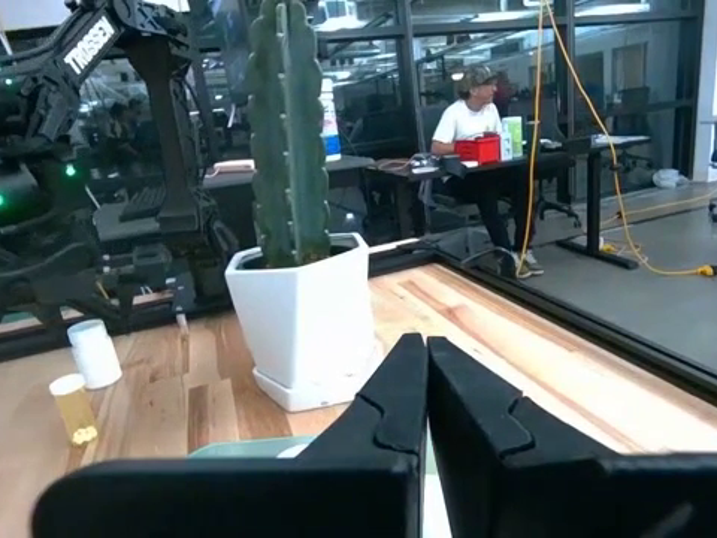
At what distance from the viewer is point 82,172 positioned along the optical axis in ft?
1.608

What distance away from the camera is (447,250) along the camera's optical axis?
0.837 m

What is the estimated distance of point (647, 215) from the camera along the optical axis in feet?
12.862

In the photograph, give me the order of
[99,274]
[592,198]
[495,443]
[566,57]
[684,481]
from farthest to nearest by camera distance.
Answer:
[566,57] > [592,198] > [99,274] > [495,443] > [684,481]

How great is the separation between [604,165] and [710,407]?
3296 mm

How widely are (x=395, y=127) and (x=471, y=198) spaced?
1110 mm

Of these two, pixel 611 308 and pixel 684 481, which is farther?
pixel 611 308

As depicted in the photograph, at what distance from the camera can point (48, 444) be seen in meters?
0.455

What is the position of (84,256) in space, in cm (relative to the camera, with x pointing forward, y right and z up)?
(47.5, -26.2, 1.2)

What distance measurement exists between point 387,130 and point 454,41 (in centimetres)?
83.9

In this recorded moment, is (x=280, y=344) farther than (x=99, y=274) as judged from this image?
No

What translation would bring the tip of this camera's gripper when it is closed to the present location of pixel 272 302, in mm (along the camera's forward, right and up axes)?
(310, -90, -10)

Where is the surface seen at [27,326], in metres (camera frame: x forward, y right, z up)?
(0.724, -0.480, -0.084)

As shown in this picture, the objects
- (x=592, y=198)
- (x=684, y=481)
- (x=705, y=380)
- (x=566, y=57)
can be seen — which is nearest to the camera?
(x=684, y=481)

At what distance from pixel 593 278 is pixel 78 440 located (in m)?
3.001

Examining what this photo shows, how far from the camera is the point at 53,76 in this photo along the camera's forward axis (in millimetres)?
469

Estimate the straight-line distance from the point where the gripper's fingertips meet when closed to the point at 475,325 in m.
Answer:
0.480

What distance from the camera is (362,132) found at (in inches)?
141.31

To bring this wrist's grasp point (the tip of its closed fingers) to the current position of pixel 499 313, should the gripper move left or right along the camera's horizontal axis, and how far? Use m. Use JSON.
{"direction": "right", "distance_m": 0.159}

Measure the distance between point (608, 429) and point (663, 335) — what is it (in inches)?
85.88

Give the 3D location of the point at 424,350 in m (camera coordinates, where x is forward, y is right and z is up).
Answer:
(0.095, 0.013, -0.016)

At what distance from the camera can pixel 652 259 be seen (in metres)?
3.020

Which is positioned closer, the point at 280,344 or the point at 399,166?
the point at 280,344

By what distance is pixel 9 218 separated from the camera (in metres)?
0.433

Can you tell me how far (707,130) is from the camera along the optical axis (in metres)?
4.135

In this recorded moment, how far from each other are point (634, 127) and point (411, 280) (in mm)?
4302

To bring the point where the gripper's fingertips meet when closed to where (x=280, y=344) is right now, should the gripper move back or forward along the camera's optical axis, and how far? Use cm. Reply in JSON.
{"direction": "forward", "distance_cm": 32.6}
